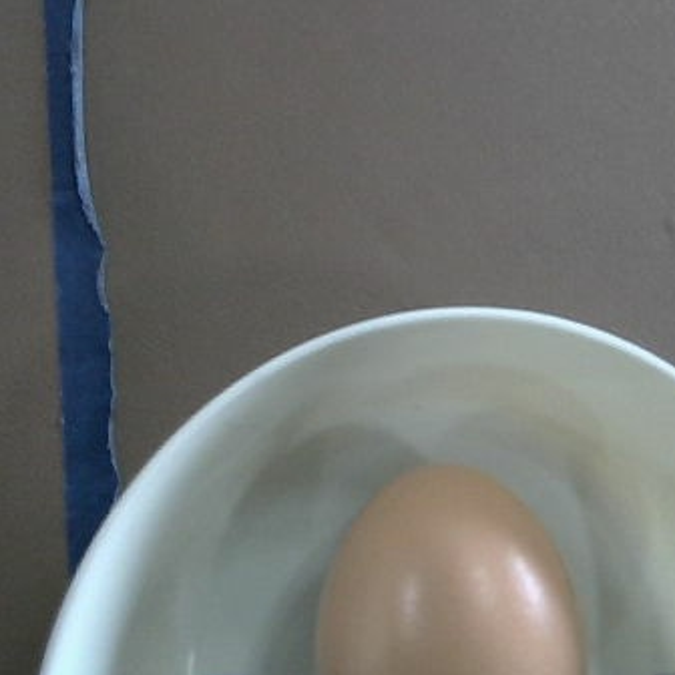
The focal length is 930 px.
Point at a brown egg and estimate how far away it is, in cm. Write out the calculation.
Location: (448, 579)
Opposite edges: (328, 577), (569, 577)
Apparent span = 569 − 328 = 241 px
True span ≈ 4.2 cm
Distance = focal length × true span ÷ apparent span = 930 × 4.2 ÷ 241 = 16.2 cm
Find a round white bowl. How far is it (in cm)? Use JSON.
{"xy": [342, 368], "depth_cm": 16.1}
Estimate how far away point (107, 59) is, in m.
0.195
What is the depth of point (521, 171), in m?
0.199
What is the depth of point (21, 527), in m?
0.176
